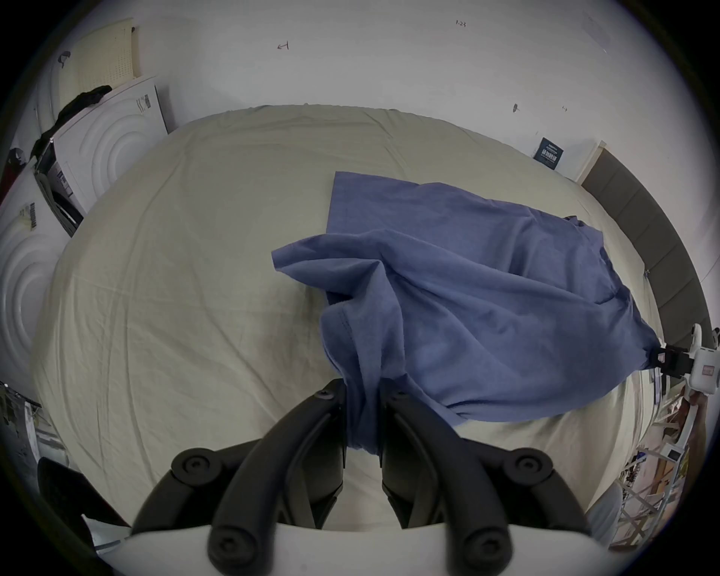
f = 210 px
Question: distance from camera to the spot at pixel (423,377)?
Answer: 15.2 centimeters

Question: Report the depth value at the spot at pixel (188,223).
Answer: 21.3 centimeters

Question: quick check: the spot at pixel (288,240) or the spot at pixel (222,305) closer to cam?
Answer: The spot at pixel (222,305)

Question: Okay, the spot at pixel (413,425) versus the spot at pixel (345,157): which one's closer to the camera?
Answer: The spot at pixel (413,425)

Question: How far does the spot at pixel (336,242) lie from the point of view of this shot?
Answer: 18.1 centimeters

